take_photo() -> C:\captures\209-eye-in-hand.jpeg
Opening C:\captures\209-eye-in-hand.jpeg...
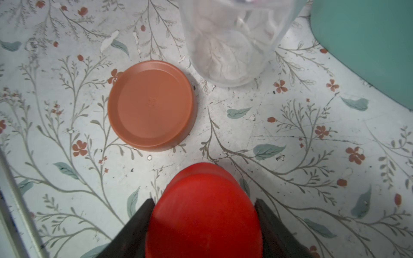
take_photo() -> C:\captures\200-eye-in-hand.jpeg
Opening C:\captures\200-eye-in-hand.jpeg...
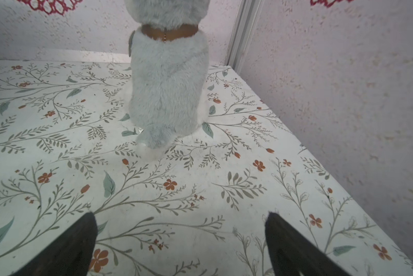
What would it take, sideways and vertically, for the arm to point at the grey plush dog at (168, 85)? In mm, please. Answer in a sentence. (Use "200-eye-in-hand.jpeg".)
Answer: The move is 17 millimeters to the left and 33 millimeters up.
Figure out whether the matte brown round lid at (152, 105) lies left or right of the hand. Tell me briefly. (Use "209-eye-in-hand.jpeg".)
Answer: left
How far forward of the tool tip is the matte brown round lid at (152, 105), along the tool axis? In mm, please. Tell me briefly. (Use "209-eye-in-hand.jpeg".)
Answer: About 66 millimeters along the axis.
